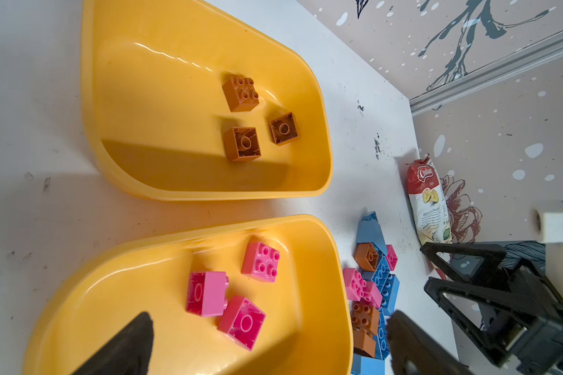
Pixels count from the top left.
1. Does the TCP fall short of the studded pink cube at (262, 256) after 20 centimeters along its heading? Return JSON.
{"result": false}
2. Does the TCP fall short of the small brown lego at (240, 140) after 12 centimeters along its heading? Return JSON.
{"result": true}
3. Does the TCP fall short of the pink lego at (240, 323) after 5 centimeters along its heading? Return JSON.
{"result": true}
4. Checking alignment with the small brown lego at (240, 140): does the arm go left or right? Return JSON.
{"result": "left"}
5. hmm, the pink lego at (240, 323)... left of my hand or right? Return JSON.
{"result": "left"}
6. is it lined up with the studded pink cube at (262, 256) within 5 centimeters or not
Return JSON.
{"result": false}
